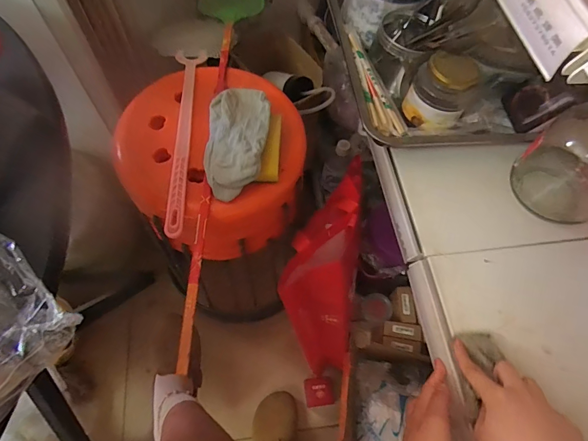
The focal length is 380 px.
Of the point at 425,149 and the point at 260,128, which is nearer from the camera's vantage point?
the point at 260,128

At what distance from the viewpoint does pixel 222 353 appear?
101.0 cm

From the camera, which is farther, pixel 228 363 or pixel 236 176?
pixel 228 363

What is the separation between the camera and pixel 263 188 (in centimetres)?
50.5

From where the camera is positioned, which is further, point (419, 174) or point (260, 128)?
point (419, 174)

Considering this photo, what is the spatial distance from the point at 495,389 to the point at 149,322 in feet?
2.862

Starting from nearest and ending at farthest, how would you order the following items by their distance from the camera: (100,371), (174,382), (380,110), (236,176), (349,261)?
(236,176) < (380,110) < (349,261) < (174,382) < (100,371)

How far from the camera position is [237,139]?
485mm

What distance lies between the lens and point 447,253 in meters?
0.507

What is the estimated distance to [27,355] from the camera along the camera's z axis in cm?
18.6

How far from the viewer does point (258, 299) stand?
0.850 metres

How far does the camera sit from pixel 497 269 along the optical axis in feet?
1.642

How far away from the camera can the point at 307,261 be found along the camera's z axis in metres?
0.624

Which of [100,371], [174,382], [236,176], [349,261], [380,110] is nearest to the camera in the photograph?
[236,176]

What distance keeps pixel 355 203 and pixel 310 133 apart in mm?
390

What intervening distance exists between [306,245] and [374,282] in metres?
0.278

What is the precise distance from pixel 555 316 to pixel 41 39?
77.7 centimetres

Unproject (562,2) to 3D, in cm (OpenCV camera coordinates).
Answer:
(16.6, -13.5, 23.3)

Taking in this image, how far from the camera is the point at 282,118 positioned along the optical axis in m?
0.540

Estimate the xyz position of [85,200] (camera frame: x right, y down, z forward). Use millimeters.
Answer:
(-427, -40, 770)

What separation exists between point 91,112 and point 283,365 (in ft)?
2.547

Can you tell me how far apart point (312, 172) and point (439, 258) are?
57.0 cm

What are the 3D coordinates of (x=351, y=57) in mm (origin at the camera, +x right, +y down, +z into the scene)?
(91, -256, 591)
